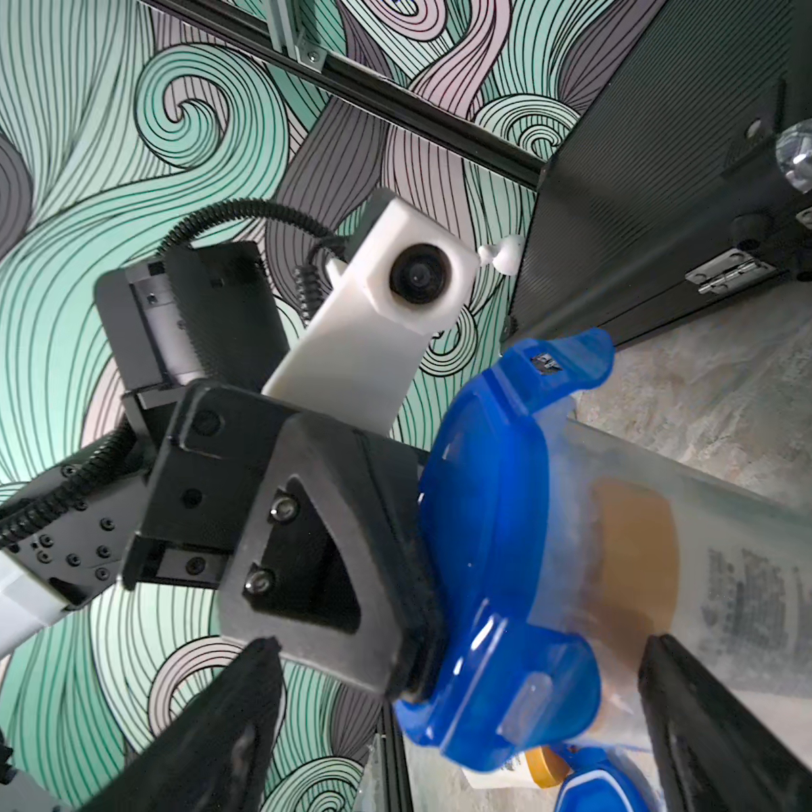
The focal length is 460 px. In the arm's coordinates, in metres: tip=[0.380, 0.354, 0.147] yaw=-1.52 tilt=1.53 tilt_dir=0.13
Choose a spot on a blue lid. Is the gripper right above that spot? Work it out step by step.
Blue lid: pixel (517, 691)
Where the gripper would land: (453, 661)
Gap right in the picture ≈ 0.012 m
Gap up in the picture ≈ -0.010 m
Picture right, in the arm's axes = (cos(yaw), sin(yaw)) = (cos(-1.52), sin(-1.52)) = (0.051, -0.999)
Picture up, in the arm's axes = (-sin(yaw), cos(yaw)) = (0.999, 0.051)
Move = gap right * picture right + gap up * picture up = 0.012 * (0.051, -0.999) + (-0.010) * (0.999, 0.051) = (-0.009, -0.012) m
New position = tip + move = (0.380, 0.354) + (-0.009, -0.012) = (0.371, 0.342) m
Length of the move = sqrt((-0.009)^2 + (-0.012)^2) = 0.015 m
Lined up (within 0.02 m)? 0.015 < 0.02, so yes
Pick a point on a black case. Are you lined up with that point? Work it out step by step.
Black case: pixel (675, 221)
Where the gripper would land: (453, 661)
Gap right in the picture ≈ 0.087 m
Gap up in the picture ≈ 0.173 m
Picture right, in the arm's axes = (cos(yaw), sin(yaw)) = (cos(-1.52), sin(-1.52)) = (0.051, -0.999)
Picture up, in the arm's axes = (-sin(yaw), cos(yaw)) = (0.999, 0.051)
Move = gap right * picture right + gap up * picture up = 0.087 * (0.051, -0.999) + 0.173 * (0.999, 0.051) = (0.177, -0.078) m
New position = tip + move = (0.380, 0.354) + (0.177, -0.078) = (0.557, 0.276) m
Length of the move = sqrt(0.177^2 + (-0.078)^2) = 0.193 m
Lined up (within 0.02 m)? 0.193 >= 0.02, so no
